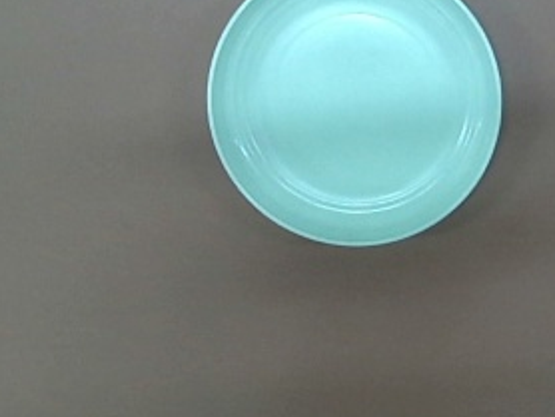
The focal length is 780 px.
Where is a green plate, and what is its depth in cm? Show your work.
Location: (356, 102)
Edge pixels: (208, 100), (502, 100)
Apparent size = 502 - 208 = 294 px
Real size ≈ 19.8 cm
Distance = focal length * real size / apparent size = 780 * 19.8 / 294 = 52.5 cm
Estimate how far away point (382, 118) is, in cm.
54.1
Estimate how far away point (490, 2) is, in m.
0.53
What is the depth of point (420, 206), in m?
0.54
